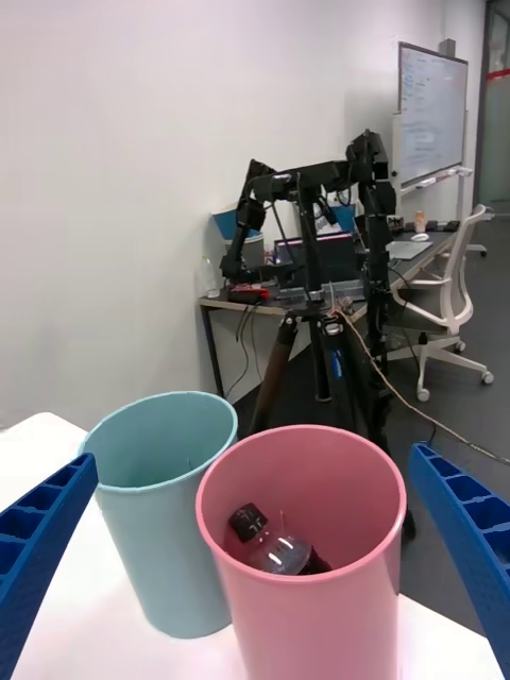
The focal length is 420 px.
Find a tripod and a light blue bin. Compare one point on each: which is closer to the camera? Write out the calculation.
Tripod: pixel (319, 329), depth ≈ 88.6 cm
Light blue bin: pixel (159, 499), depth ≈ 36.5 cm
Depths: 36.5 < 88.6
Closer to the camera: light blue bin
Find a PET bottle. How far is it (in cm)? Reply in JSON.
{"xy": [273, 545], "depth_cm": 39.1}
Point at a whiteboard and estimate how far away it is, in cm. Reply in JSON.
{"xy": [431, 112], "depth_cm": 334.1}
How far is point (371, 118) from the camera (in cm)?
312.5
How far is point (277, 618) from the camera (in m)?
0.285
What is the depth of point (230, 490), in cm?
39.1
